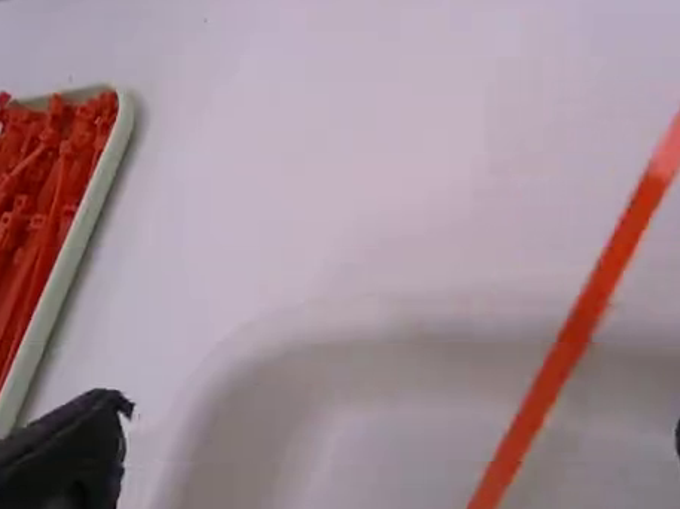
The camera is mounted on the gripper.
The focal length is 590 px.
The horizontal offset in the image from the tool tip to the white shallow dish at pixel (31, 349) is 16.4 centimeters to the left.
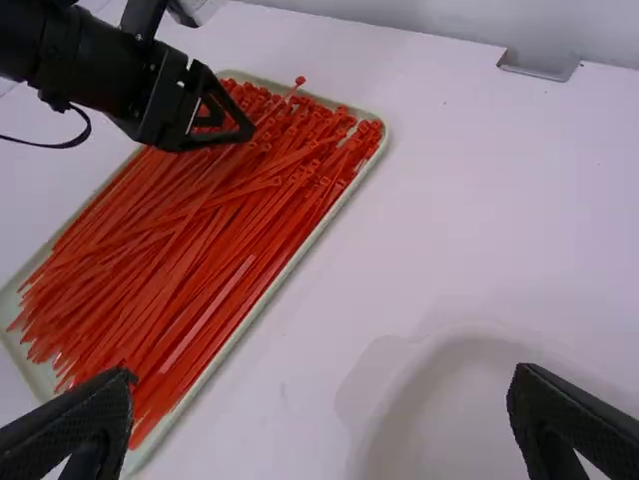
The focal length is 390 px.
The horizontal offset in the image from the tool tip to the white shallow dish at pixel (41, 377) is 24.9 centimeters to the left.
